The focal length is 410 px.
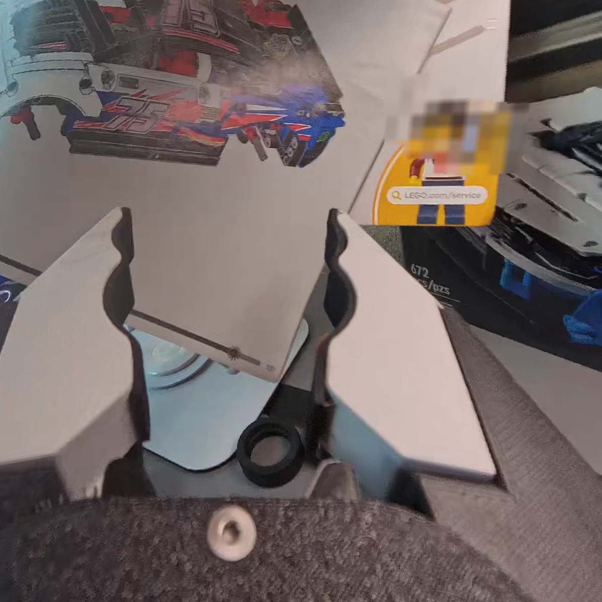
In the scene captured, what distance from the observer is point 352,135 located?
0.183 meters

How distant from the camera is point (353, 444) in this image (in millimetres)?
76

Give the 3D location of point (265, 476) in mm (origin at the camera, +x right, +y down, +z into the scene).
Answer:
(-26, 103, 264)

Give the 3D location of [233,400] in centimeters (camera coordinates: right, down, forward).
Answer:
(-5.7, 7.4, 32.6)

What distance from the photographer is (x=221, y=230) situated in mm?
178

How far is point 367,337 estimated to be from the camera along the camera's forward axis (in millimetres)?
87

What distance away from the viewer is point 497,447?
7.3 centimetres

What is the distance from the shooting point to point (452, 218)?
0.652 ft

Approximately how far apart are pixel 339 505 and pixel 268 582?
12mm

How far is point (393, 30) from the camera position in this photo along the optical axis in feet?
0.561

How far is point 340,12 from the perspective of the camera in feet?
0.557

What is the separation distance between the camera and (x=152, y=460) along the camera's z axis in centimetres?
30.0

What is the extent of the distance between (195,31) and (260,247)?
0.102 metres

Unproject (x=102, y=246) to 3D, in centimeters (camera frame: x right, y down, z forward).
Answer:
(-5.4, -1.5, 10.0)

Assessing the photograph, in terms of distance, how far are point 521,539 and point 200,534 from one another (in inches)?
1.62

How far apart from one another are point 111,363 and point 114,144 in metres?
0.131
